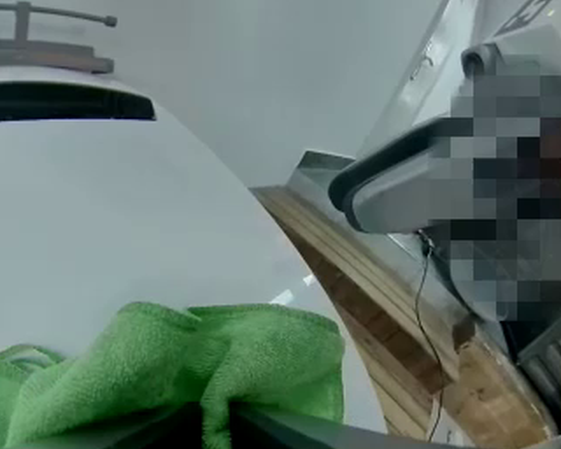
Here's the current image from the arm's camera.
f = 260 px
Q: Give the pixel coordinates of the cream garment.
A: The camera can't see the cream garment from here.
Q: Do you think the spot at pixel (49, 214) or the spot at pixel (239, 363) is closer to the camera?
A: the spot at pixel (239, 363)
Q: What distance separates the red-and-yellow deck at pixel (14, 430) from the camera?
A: The camera can't see the red-and-yellow deck from here.
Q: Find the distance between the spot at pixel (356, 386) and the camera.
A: approx. 0.184 m
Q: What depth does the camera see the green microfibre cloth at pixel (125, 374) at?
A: approx. 0.072 m
